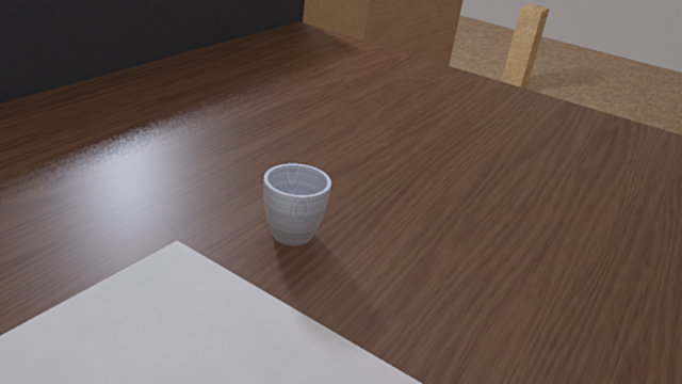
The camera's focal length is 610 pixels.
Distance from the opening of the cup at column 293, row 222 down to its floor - 51mm
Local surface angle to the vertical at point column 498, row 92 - 90 deg
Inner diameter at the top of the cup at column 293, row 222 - 51mm
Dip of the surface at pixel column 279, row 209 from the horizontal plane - 84 deg
